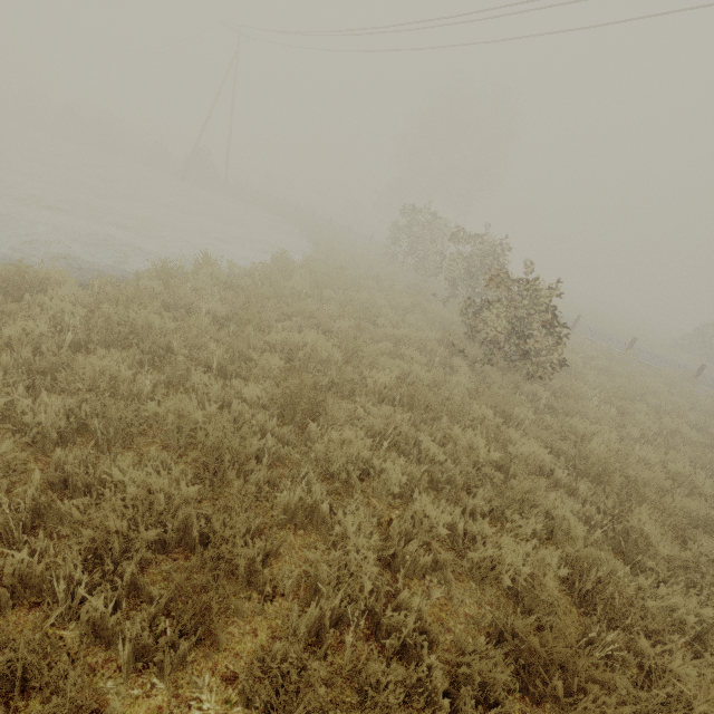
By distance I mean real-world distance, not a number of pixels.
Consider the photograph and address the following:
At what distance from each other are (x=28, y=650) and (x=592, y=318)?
33.3m

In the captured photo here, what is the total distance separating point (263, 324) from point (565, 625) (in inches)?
223

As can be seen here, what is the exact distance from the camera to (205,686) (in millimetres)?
2107

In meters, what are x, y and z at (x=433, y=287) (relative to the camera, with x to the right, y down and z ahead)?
(3.47, -3.17, 16.22)

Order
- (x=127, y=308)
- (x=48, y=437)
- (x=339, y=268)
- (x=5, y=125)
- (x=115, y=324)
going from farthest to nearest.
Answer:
1. (x=5, y=125)
2. (x=339, y=268)
3. (x=127, y=308)
4. (x=115, y=324)
5. (x=48, y=437)

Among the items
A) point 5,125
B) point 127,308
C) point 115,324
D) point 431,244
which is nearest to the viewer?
point 115,324

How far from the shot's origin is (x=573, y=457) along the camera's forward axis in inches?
244

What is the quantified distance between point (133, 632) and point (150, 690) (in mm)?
421

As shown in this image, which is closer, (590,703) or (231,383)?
(590,703)

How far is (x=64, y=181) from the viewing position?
16.2 metres

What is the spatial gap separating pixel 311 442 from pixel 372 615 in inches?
74.3

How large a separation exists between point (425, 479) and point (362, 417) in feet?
4.64

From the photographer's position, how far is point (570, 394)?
819cm

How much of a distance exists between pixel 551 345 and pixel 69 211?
1506 centimetres

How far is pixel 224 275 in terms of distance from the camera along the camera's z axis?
860 cm

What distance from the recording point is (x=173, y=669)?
7.10 feet

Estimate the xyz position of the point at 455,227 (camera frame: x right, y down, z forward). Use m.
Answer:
(3.59, -4.72, 12.98)

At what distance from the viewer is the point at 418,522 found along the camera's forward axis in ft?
11.5

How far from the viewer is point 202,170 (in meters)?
33.5

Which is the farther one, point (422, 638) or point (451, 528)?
point (451, 528)

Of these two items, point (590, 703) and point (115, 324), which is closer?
point (590, 703)

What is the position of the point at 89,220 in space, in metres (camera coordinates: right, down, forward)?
(-8.63, -4.41, 11.53)

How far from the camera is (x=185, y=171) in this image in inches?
1214
